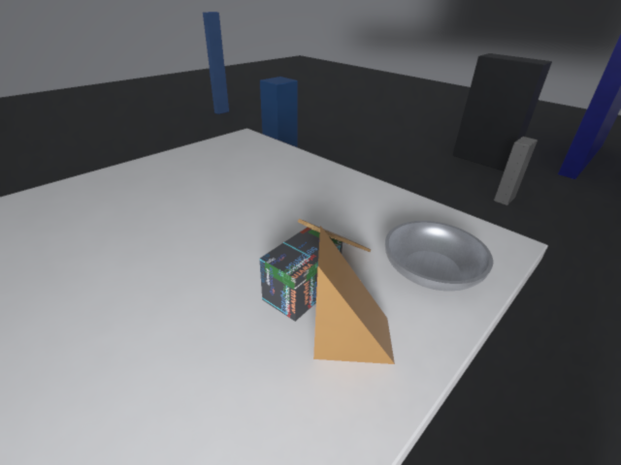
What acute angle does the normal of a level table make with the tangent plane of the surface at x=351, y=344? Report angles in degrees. 0
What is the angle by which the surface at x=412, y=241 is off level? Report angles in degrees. 37
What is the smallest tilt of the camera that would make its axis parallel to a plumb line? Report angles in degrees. 56
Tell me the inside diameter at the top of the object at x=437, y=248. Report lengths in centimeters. 12
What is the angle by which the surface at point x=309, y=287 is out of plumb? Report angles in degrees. 0
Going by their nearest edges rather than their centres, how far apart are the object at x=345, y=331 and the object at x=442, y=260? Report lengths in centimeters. 5
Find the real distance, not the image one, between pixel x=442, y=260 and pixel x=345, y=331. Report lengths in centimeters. 21
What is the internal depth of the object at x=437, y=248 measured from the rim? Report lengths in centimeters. 3
